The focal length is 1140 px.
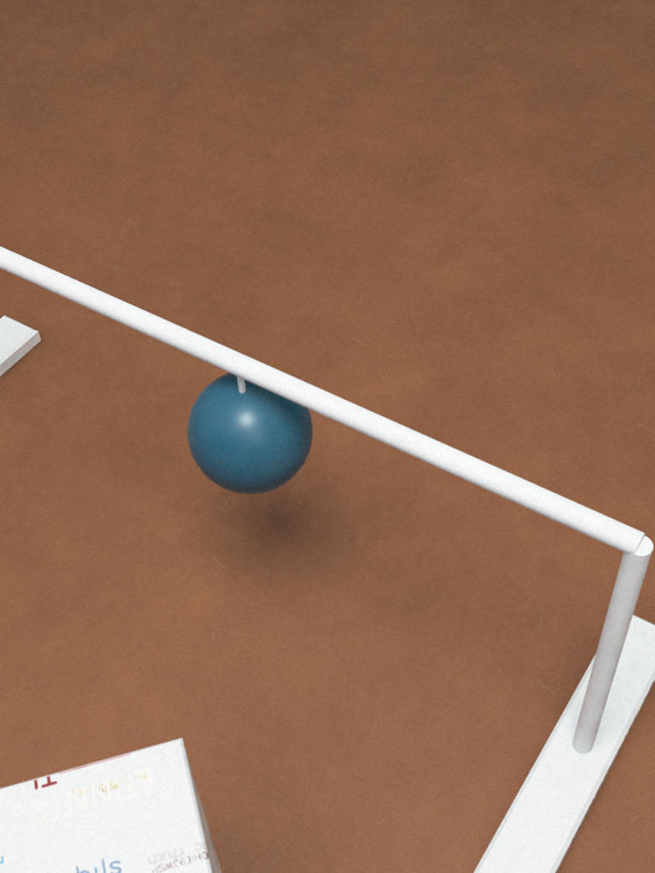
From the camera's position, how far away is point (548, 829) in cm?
50.8

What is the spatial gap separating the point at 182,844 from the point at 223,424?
0.763 ft

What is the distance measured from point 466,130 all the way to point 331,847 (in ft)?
1.87

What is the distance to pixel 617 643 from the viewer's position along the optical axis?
45.6 cm

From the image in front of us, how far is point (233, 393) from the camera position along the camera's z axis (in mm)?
494

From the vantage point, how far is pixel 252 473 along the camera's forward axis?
0.49m

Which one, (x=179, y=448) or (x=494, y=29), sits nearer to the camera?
(x=179, y=448)

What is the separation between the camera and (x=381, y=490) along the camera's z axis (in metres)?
0.65

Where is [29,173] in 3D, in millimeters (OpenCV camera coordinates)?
(-228, -201, 869)

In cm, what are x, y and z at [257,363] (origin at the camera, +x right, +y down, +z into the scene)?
(-2.9, -3.0, 47.6)

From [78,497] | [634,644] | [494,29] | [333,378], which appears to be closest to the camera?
[634,644]

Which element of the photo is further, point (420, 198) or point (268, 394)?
point (420, 198)

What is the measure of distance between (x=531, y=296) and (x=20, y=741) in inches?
16.71

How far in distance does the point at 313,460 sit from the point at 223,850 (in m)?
0.23

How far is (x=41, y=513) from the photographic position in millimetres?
651

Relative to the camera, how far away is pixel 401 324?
74.3 centimetres

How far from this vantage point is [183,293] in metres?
0.77

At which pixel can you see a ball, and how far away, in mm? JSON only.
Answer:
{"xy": [248, 436], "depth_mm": 488}
